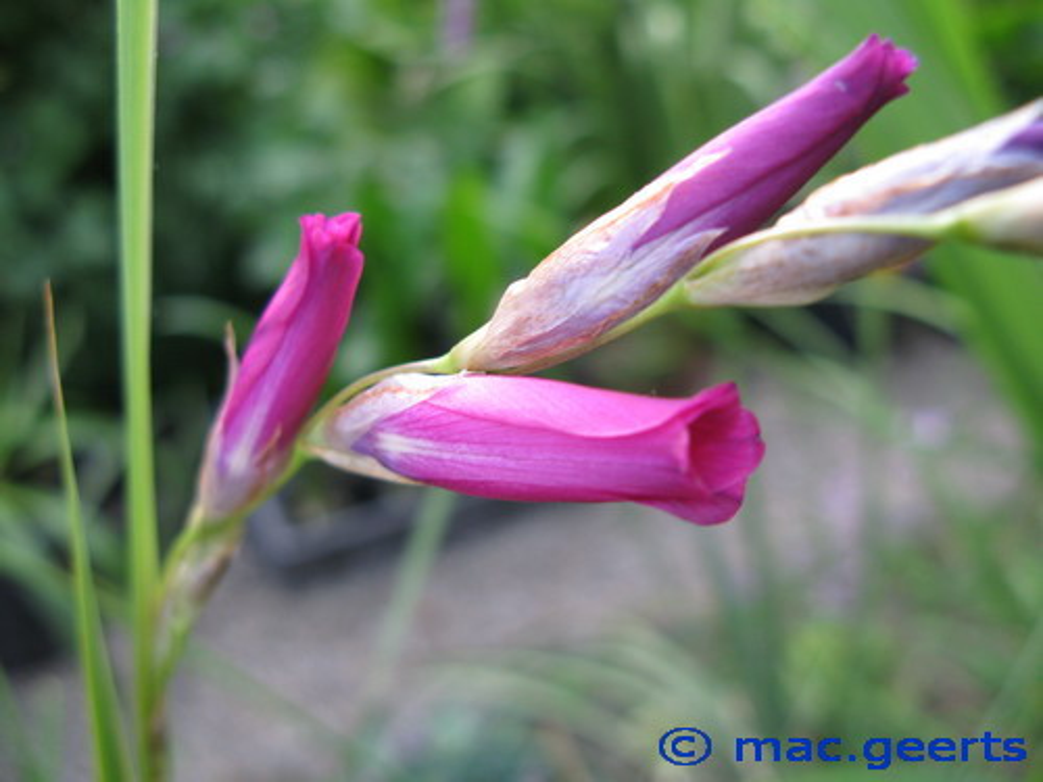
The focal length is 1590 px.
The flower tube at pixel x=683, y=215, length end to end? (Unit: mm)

40

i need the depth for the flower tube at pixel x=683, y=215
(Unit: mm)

118

